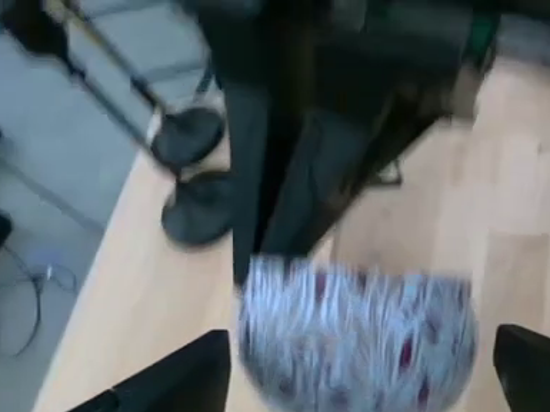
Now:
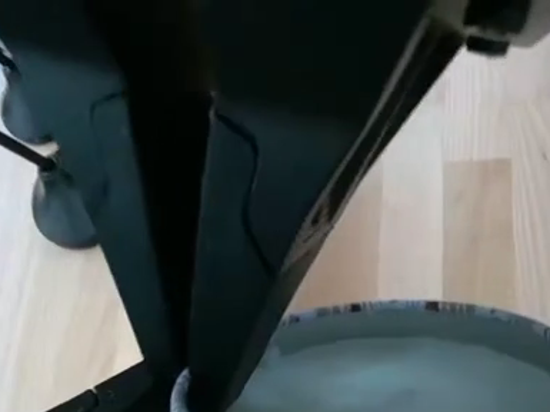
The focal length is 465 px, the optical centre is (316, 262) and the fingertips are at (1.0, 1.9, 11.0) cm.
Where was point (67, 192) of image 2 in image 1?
[192, 204]
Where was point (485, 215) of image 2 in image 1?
[520, 279]
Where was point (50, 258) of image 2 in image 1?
[166, 256]
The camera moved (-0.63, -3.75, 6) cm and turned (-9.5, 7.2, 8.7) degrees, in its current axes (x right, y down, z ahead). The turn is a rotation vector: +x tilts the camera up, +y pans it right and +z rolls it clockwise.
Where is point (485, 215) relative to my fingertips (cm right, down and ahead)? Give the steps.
Match in image 1: (520, 279)
Lens distortion: small
With the camera's turn undone = (520, 279) rotated by (9.5, -7.2, -8.7) degrees = (450, 177)
Parallax in y = 177 - 215 = -38 px
Pixels from centre = 177 - 262 = -85 px
Depth = (focal length * move down - pixels from centre * move ahead) / parallax = (465 * (-3.75) - (-85) * 6) / (-38) = (-1743.75 - (-510)) / (-38) = -1233.75 / (-38) = 32.5 cm
Right of the camera = (x - centre x) * depth / focal length = (485 - 316) * 32.5 / 465 = 11.8 cm
Down from the camera = (y - centre y) * depth / focal length = (215 - 262) * 32.5 / 465 = -3.3 cm
From the fingertips = (right, down, depth) - fingertips = (11.8, -3.3, 32.5) - (1.0, 1.9, 11.0) = (10.8, -5.2, 21.5) cm
Between the fingers? no
